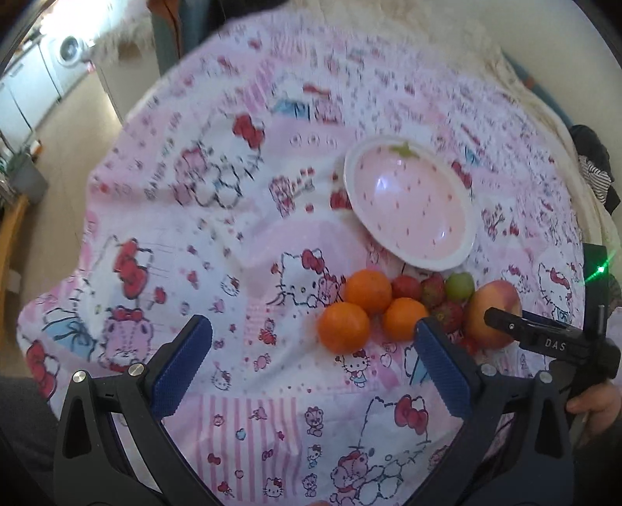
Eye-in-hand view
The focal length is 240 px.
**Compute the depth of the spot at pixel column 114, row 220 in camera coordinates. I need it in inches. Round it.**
It's about 7 in away.

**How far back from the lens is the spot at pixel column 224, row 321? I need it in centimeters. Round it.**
I'd say 18 cm.

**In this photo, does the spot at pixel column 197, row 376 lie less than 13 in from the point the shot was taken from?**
yes

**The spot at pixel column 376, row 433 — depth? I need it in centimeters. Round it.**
16 cm or so.

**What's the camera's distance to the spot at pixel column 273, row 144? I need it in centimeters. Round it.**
About 26 cm from the camera.

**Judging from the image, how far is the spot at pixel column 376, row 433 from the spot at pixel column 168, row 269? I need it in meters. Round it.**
Approximately 0.23 m.

